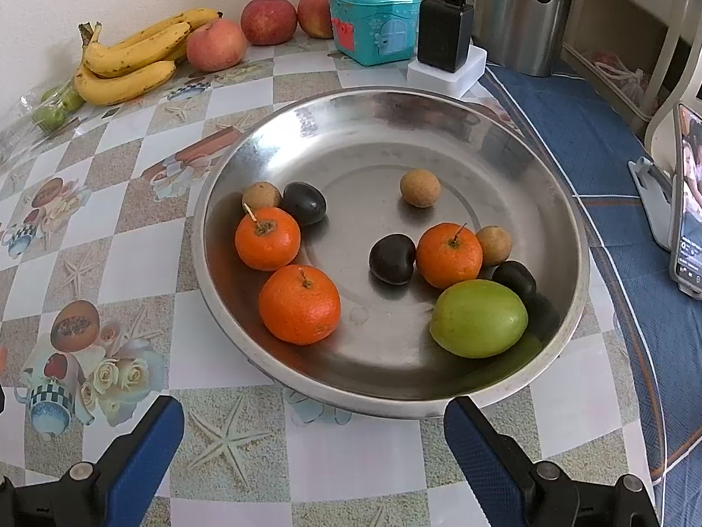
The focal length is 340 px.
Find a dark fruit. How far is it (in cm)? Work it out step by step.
Location: (392, 257)
Edges: (388, 283), (395, 233)
Size in pixels = sqrt((395 - 388)**2 + (283 - 233)**2) = 50 px
Real size ~ 2.7 cm
Depth = focal length * real size / size in pixels = 340 * 2.7 / 50 = 18.4 cm
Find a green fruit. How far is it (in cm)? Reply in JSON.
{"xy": [479, 318], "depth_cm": 14.3}
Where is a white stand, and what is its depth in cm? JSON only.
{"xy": [426, 78], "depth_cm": 24.6}
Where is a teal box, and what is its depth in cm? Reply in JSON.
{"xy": [373, 15], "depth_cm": 23.8}
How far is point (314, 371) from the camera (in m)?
0.15
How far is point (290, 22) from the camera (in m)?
0.32
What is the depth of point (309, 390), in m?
0.14
